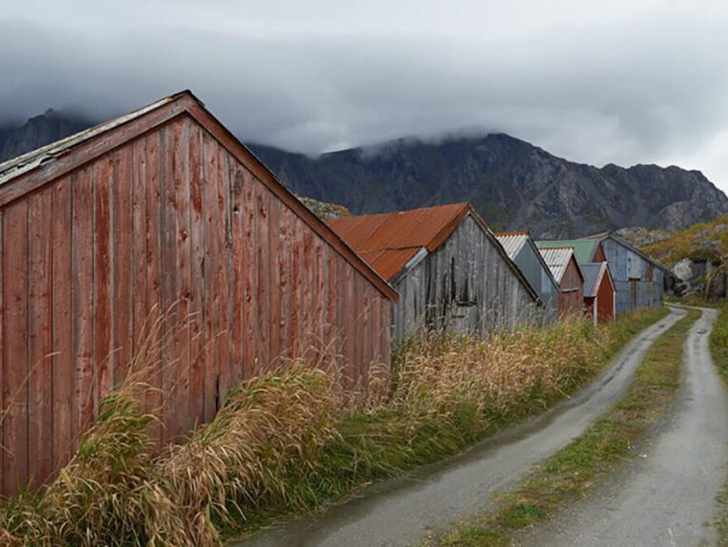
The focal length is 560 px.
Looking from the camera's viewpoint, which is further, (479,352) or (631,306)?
(631,306)

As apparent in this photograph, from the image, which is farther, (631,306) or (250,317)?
(631,306)

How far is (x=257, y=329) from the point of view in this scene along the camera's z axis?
6.69m

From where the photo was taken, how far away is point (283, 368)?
22.5 feet

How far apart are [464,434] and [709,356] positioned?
14.3 m

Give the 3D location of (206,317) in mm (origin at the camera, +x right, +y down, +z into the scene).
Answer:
(-1720, 480, 6119)

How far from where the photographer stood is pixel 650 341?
2265 cm

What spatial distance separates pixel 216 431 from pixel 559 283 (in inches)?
777

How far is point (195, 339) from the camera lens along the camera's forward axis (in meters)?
5.97

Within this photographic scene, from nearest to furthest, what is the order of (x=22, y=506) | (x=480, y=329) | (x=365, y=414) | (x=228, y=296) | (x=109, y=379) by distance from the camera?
1. (x=22, y=506)
2. (x=109, y=379)
3. (x=228, y=296)
4. (x=365, y=414)
5. (x=480, y=329)

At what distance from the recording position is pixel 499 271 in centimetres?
1411

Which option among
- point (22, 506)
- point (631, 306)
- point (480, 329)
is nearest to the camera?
point (22, 506)

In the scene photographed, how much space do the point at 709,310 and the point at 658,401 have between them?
99.9ft

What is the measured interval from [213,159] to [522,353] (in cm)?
689

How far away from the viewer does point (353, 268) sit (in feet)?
26.1

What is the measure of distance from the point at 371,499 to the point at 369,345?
281 cm

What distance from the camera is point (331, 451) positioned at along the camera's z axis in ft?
20.3

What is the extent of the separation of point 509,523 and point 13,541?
4.05 meters

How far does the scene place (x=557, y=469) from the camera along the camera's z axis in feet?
22.4

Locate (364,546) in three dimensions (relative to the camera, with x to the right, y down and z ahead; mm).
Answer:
(0, 2312, 4750)

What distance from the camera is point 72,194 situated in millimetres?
4965

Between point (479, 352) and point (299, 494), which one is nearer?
point (299, 494)

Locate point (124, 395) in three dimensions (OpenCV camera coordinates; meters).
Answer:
(-2.00, 1.02, 4.68)
